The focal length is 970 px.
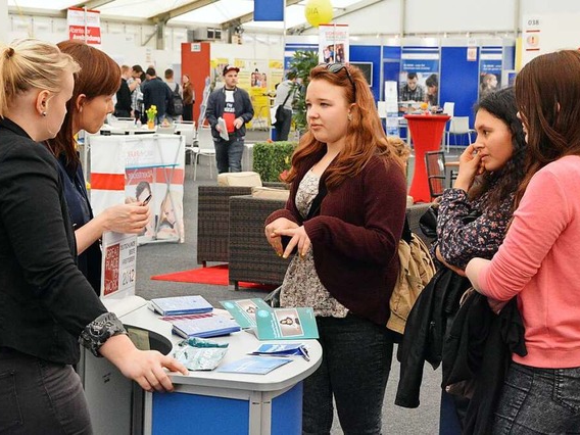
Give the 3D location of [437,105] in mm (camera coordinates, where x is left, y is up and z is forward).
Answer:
(-3466, 2626, 22866)

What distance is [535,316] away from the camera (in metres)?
2.08

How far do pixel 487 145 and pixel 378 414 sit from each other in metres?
0.94

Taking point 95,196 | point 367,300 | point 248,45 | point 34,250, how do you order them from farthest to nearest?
1. point 248,45
2. point 95,196
3. point 367,300
4. point 34,250

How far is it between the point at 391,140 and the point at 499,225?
1.53 m

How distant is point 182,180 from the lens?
9.04 metres

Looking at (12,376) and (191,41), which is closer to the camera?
(12,376)

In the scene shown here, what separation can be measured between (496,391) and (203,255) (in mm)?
5859

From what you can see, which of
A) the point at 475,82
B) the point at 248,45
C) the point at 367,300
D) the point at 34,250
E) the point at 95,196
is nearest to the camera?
the point at 34,250

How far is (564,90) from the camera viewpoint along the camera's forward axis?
203 cm

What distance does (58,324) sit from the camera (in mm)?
1813

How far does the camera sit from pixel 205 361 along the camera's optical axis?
7.07 ft

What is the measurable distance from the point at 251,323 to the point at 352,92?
0.71 meters

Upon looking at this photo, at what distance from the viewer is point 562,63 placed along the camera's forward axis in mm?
2037

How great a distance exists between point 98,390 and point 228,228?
5143mm

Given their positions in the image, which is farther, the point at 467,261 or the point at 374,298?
the point at 374,298

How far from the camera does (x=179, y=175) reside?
29.6 ft

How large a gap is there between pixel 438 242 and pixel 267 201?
14.7ft

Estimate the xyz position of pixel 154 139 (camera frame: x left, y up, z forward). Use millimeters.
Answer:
(1214, 701, 8751)

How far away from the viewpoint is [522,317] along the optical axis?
2104mm

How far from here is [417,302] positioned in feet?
7.98

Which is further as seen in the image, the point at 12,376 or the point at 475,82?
the point at 475,82

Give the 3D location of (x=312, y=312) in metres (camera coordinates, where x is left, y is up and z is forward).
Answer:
(-0.06, -0.25, 2.56)
